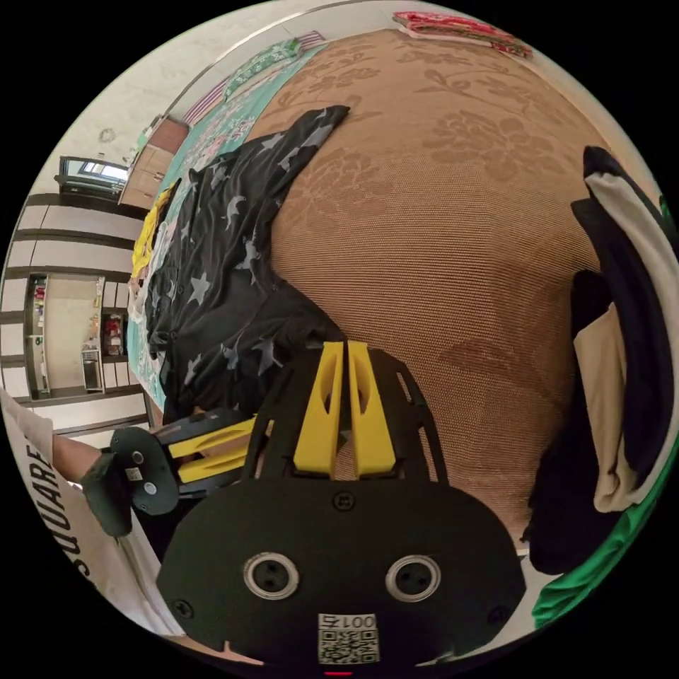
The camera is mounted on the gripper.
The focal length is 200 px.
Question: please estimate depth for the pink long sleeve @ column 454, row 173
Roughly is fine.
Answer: I can't find the pink long sleeve in this picture.

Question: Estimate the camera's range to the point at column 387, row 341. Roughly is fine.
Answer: 195 mm

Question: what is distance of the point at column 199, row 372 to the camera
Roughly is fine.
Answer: 300 mm

